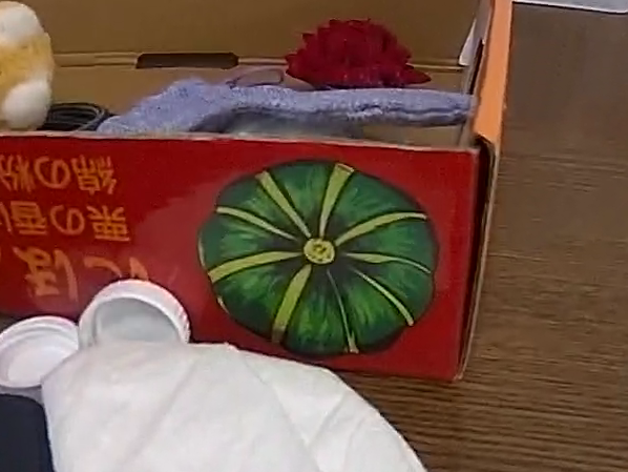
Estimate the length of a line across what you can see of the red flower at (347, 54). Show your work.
Real size ≈ 5.5 cm
Edges: (287, 54), (411, 54)
Apparent size = 411 − 287 = 124 px
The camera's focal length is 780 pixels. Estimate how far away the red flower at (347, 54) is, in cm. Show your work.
Depth = focal length × real size / apparent size = 780 × 5.5 / 124 = 34.6 cm
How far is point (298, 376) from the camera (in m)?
0.187
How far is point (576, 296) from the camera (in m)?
0.239
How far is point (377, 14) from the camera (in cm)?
36.7
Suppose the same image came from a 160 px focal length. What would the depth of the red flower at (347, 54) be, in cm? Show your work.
Depth = focal length × real size / apparent size = 160 × 5.5 / 124 = 7.1 cm
